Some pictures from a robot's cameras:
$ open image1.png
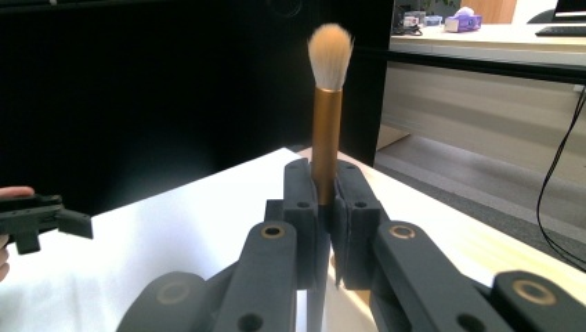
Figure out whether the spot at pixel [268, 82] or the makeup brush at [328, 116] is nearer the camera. the makeup brush at [328, 116]
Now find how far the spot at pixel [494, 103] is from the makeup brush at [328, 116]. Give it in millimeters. 1461 mm
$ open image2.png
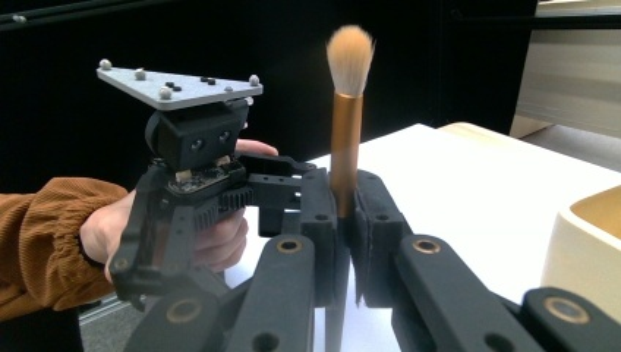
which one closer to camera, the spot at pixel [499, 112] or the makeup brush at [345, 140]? the makeup brush at [345, 140]
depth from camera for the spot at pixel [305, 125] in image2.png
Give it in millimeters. 937 mm
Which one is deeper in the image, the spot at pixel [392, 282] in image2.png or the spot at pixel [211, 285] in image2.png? the spot at pixel [211, 285] in image2.png
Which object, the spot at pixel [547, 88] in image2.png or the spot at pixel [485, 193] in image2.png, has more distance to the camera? the spot at pixel [547, 88] in image2.png
